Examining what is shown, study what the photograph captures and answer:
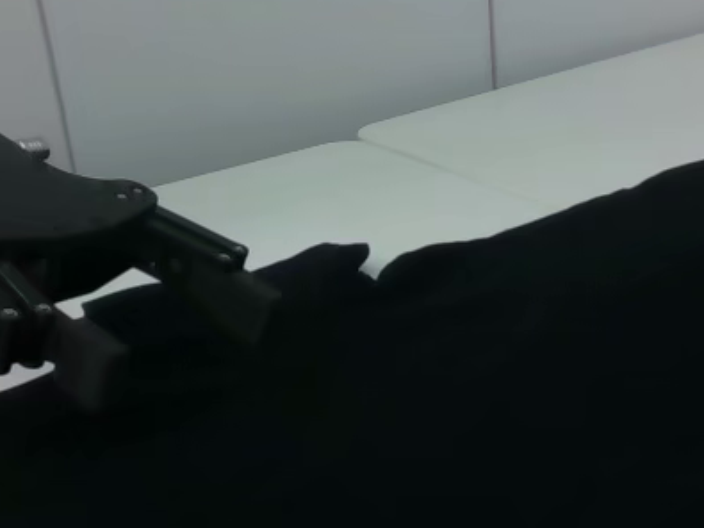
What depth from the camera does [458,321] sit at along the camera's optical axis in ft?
1.78

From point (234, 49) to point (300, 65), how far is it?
6.4 cm

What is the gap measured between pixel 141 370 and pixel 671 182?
0.36 meters

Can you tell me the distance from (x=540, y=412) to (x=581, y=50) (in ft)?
2.24

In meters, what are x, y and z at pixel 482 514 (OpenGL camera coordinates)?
(0.047, -0.090, -0.400)

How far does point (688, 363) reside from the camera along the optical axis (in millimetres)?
484

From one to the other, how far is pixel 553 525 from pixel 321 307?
0.700ft

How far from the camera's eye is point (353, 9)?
954mm

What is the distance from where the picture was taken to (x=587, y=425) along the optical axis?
44.7 cm

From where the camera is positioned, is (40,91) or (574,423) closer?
(574,423)

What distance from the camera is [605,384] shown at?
0.47 meters

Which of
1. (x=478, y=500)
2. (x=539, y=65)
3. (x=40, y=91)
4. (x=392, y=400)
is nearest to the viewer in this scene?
(x=478, y=500)

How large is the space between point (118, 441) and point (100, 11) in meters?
0.49

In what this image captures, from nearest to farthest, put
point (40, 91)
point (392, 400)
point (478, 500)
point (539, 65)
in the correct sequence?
point (478, 500)
point (392, 400)
point (40, 91)
point (539, 65)

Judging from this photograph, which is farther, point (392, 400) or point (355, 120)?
point (355, 120)

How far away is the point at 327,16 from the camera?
945 mm

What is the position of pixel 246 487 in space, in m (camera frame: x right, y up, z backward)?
(-0.042, -0.088, -0.429)

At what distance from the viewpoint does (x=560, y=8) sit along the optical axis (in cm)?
104.4

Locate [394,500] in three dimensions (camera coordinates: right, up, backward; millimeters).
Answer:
(16, -88, -413)

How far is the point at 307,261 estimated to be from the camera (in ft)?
2.05

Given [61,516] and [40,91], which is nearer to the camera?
[61,516]

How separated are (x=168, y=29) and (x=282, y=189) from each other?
0.21 meters

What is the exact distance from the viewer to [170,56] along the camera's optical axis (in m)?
0.89
